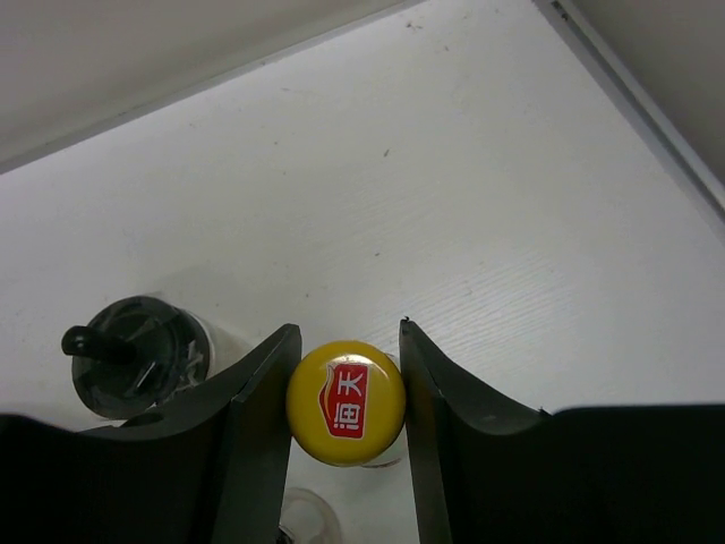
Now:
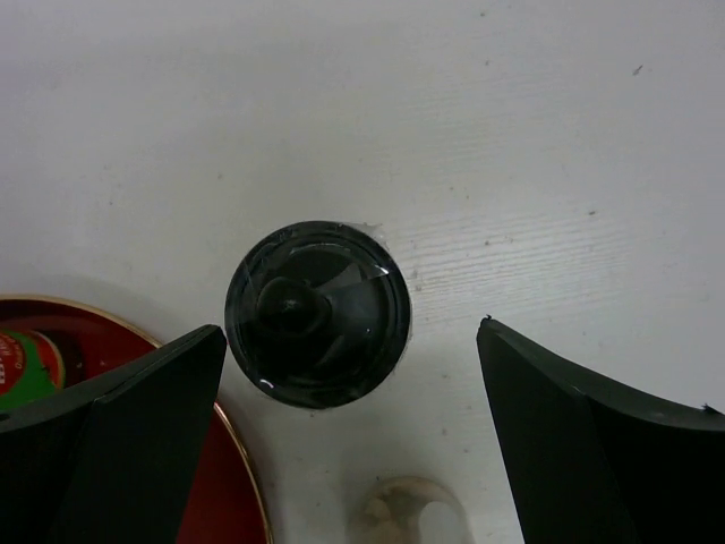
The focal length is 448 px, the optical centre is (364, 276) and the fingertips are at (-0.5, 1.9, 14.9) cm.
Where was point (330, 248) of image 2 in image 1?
[135, 312]
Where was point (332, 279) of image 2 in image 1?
[137, 330]
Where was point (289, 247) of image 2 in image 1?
[110, 318]
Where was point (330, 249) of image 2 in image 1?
[135, 312]
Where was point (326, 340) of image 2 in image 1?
[137, 371]
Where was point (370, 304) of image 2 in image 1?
[165, 343]
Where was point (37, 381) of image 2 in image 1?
out of view
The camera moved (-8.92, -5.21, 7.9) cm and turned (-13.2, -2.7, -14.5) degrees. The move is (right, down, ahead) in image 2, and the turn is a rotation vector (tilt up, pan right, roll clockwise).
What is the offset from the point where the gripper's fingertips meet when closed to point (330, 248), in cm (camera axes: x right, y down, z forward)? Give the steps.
Same point in image 1: (135, 312)
Lens distortion: small
Without the rotation = (135, 312) rotated by (13.2, 2.7, 14.5) degrees = (167, 153)
Disparity in x = 167 - 330 = -163 px
Pixels from centre = 167 - 364 = -197 px
Depth = (focal length · move right - pixels from centre · move ahead) / disparity = (448 · (-8.92) - (-197) · 7.9) / (-163) = (-3996.16 - (-1556.3)) / (-163) = -2439.86 / (-163) = 15.0 cm
Right of the camera = (x - centre x) · depth / focal length = (330 - 364) · 15.0 / 448 = -1.1 cm
Down from the camera = (y - centre y) · depth / focal length = (248 - 276) · 15.0 / 448 = -0.9 cm
Offset = (right, down, depth) - fingertips = (-1.1, -0.9, 15.0) - (-0.5, 1.9, 14.9) = (-0.6, -2.8, 0.1) cm
Would the fingertips close on that exact spot? no
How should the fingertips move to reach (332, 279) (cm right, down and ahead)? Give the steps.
Same point in image 1: (137, 330)
Lens distortion: small
Without the rotation = (137, 330) rotated by (13.2, 2.7, 14.5) degrees = (167, 172)
Disparity in x = 167 - 332 = -165 px
Pixels from centre = 167 - 364 = -197 px
Depth = (focal length · move right - pixels from centre · move ahead) / disparity = (448 · (-8.92) - (-197) · 7.9) / (-165) = (-3996.16 - (-1556.3)) / (-165) = -2439.86 / (-165) = 14.8 cm
Right of the camera = (x - centre x) · depth / focal length = (332 - 364) · 14.8 / 448 = -1.1 cm
Down from the camera = (y - centre y) · depth / focal length = (279 - 276) · 14.8 / 448 = 0.1 cm
Offset = (right, down, depth) - fingertips = (-1.1, 0.1, 14.8) - (-0.5, 1.9, 14.9) = (-0.6, -1.8, -0.1) cm
Would the fingertips close on that exact spot? maybe
